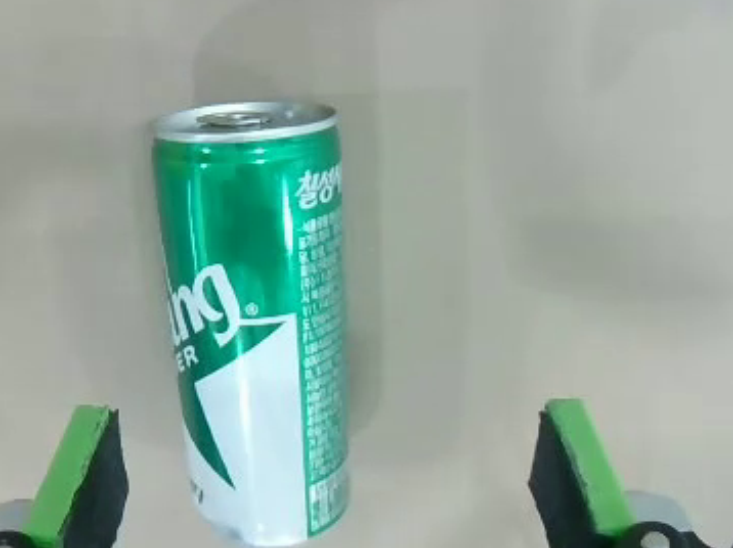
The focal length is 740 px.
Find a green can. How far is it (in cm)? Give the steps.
Pixel: (250, 332)
Edges: (170, 327), (344, 322)
Apparent size = √((344 − 170)² + (327 − 322)²) = 174 px
True size ≈ 4.8 cm
Distance from the camera = focal length × true size ÷ apparent size = 740 × 4.8 ÷ 174 = 20.4 cm
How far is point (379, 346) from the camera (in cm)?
24.4
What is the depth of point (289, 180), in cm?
18.4
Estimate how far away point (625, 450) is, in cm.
25.3
